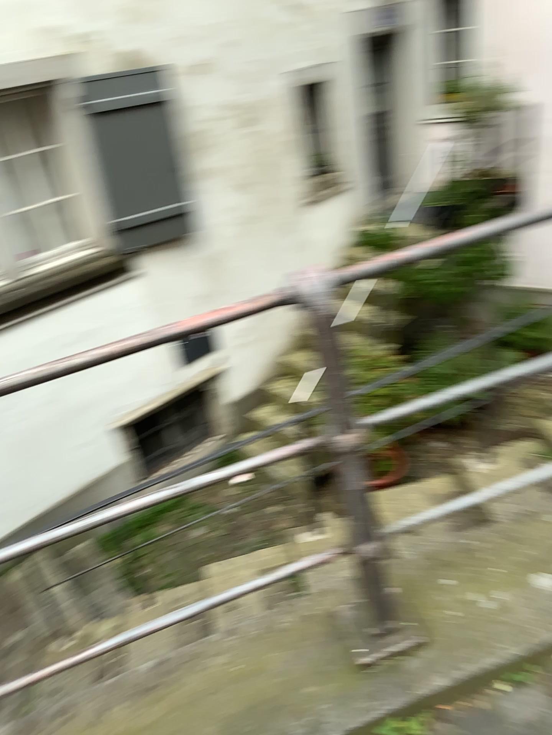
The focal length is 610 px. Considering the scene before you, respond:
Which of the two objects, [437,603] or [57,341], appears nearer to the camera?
[437,603]

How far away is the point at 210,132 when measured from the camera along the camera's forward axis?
4801 mm

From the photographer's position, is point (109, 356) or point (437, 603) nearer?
point (109, 356)

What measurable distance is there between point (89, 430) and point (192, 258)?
1.60 meters

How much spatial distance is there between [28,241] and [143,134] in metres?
1.12

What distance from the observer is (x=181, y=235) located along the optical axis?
15.7ft

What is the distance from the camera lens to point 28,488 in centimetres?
446

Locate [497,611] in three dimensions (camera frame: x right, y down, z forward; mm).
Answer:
(543, 607, 1501)

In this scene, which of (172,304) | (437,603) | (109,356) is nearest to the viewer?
(109,356)

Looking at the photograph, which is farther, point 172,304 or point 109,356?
point 172,304

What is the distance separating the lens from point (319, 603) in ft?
5.34

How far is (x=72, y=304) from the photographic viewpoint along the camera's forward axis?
14.2 feet

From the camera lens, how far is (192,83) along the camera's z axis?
459 cm

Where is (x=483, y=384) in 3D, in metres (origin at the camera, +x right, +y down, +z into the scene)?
(0.42, 0.04, 1.23)

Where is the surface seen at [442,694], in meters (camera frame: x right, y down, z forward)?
(0.38, 0.75, 1.39)

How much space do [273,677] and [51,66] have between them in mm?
3837

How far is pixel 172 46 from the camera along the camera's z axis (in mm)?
4418

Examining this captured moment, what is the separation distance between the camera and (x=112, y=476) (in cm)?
497

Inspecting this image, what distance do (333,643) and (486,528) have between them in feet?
1.83

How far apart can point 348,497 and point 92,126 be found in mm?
3708

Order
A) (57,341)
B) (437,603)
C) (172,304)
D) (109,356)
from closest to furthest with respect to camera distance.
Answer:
(109,356)
(437,603)
(57,341)
(172,304)

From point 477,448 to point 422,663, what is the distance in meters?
2.52

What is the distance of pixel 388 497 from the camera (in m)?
3.63
